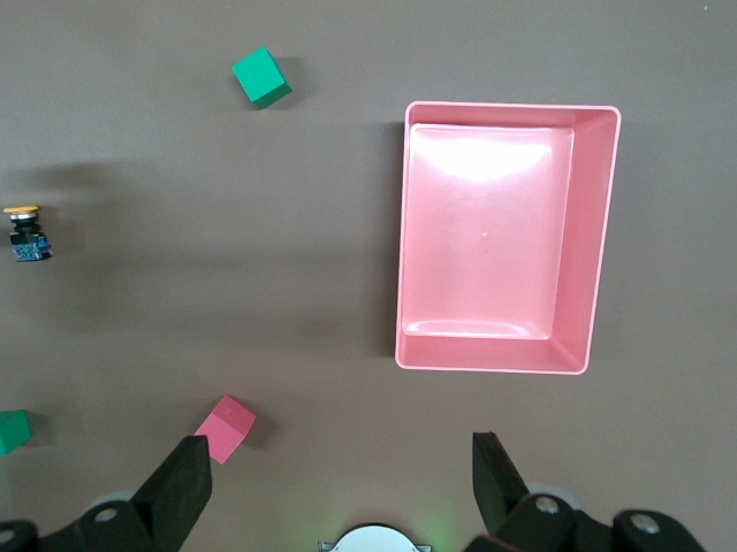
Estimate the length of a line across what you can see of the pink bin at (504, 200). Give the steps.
Real size ≈ 25.4 cm
Opposite edges: (402, 233), (603, 241)
Size in the image = sqrt((603 - 402)^2 + (241 - 233)^2) = 201 px
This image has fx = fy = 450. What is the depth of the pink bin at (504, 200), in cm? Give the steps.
Depth = focal length * real size / size in the image = 450 * 25.4 / 201 = 56.9 cm
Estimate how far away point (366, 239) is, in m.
0.631
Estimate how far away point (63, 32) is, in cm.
58.7
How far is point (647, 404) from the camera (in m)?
0.666
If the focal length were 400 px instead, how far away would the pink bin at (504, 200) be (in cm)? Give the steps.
Depth = focal length * real size / size in the image = 400 * 25.4 / 201 = 50.5 cm
